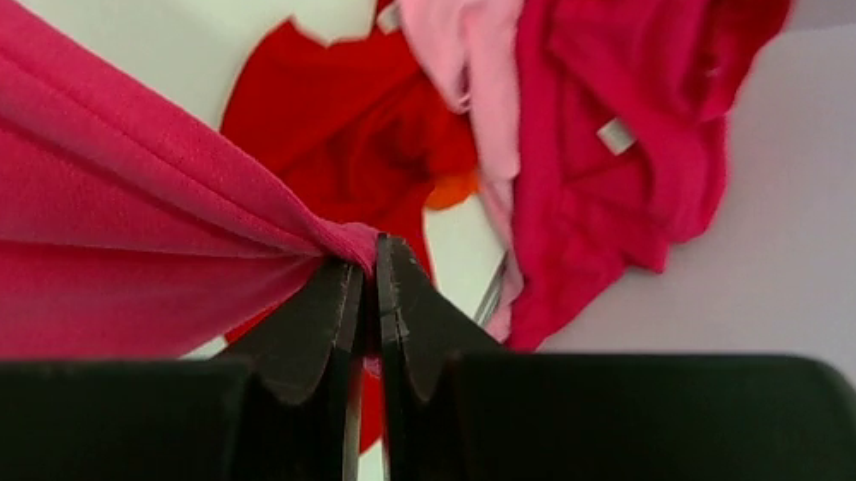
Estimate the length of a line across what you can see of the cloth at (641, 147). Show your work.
Real size ~ 16.7 cm
Edges: (520, 104), (725, 177)
Apparent size = sqrt((725 - 520)**2 + (177 - 104)**2) = 218 px
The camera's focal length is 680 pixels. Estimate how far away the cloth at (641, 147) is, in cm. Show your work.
Distance from the camera = focal length * real size / apparent size = 680 * 16.7 / 218 = 52.1 cm
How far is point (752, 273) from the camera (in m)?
0.493
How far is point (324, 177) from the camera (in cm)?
47.0
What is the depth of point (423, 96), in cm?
46.5
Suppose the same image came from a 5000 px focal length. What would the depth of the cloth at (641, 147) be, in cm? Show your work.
Distance from the camera = focal length * real size / apparent size = 5000 * 16.7 / 218 = 383.0 cm
